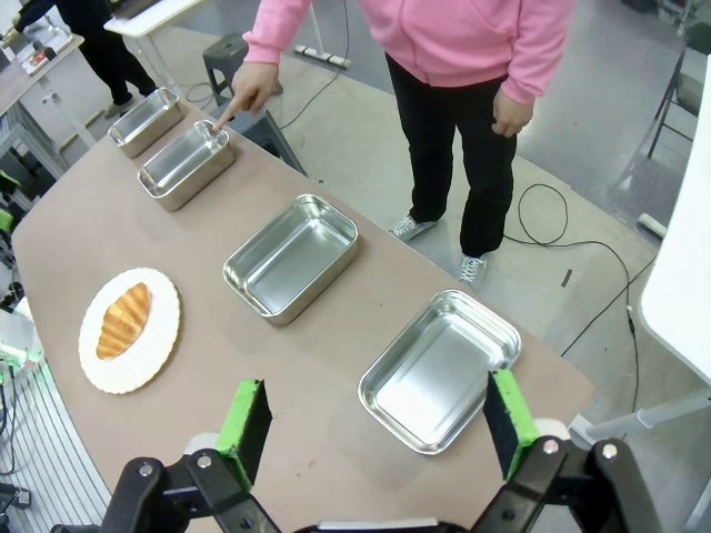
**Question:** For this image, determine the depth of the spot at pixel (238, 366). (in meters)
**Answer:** 0.548 m

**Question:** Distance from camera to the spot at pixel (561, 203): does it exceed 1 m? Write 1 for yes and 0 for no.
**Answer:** 1

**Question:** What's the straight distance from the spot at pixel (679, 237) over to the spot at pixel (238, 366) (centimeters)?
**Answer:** 74.9 cm

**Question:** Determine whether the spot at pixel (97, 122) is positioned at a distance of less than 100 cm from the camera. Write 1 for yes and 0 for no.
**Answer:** 0

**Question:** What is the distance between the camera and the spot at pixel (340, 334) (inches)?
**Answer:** 21.6 in

